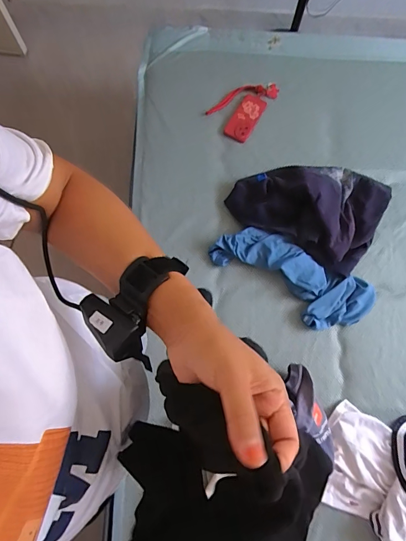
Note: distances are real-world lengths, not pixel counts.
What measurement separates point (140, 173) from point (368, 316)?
0.806m

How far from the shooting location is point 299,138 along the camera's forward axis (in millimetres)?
1094

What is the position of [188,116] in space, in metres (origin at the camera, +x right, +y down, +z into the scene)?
(-0.047, -0.485, 1.118)

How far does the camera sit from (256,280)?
99.5cm

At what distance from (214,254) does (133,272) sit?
0.679 meters

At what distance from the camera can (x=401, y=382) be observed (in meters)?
0.944

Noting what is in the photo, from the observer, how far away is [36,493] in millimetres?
232

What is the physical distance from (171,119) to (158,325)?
94.5 centimetres

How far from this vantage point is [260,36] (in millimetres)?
1174

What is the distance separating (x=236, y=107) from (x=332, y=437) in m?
0.987

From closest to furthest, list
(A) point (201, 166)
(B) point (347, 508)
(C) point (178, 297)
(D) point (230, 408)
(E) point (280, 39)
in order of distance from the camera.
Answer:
(D) point (230, 408) → (C) point (178, 297) → (B) point (347, 508) → (A) point (201, 166) → (E) point (280, 39)

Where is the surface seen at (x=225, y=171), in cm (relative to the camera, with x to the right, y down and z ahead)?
(6.9, -30.3, 108.9)

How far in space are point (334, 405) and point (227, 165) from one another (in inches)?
29.20

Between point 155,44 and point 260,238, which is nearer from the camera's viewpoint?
point 260,238

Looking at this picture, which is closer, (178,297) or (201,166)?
(178,297)

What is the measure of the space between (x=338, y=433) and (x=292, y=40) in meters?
1.227

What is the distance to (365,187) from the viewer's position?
3.362 ft

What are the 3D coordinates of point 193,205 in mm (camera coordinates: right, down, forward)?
(-28, -192, 1054)

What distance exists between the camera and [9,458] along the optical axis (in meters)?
0.217

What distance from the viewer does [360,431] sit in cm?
89.0

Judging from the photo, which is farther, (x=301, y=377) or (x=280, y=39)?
(x=280, y=39)

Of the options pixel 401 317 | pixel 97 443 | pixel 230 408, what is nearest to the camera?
pixel 230 408

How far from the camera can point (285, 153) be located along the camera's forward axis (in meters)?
1.093
